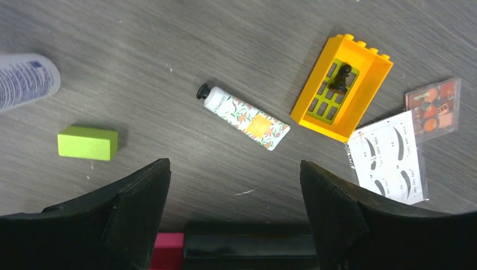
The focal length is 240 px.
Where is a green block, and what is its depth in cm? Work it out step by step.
Pixel: (88, 143)
Edge pixels: (85, 158), (89, 126)
Size in the image = √((89 - 85)² + (158 - 126)²) = 32 px
Real size ≈ 3.6 cm
Distance from the camera = focal length × real size / size in the image = 240 × 3.6 / 32 = 27.0 cm
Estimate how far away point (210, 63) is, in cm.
25.8
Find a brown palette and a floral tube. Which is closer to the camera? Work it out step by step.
Brown palette: pixel (434, 106), depth ≈ 29.7 cm
Floral tube: pixel (246, 117), depth ≈ 26.9 cm
Depths: 26.9 < 29.7
Closer to the camera: floral tube
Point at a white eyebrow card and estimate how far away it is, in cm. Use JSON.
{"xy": [388, 157], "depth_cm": 32.1}
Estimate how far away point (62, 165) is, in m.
0.276
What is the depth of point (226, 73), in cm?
26.4
